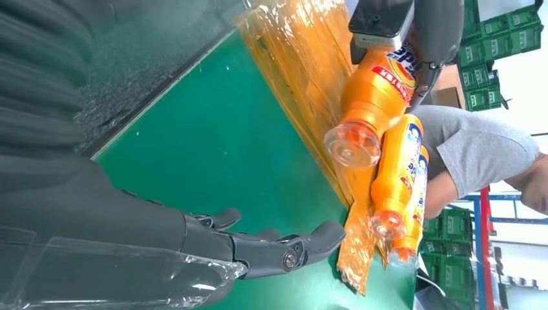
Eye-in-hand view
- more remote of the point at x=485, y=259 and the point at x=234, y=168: The point at x=485, y=259
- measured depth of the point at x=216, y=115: 27.7cm
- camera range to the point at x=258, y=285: 29.8cm
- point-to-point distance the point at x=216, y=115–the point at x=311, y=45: 22.0cm
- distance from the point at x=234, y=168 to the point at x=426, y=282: 73.0cm
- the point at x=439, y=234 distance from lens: 246.8cm
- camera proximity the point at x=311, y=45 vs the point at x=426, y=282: The point at x=311, y=45
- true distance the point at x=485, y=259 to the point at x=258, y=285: 257.4cm
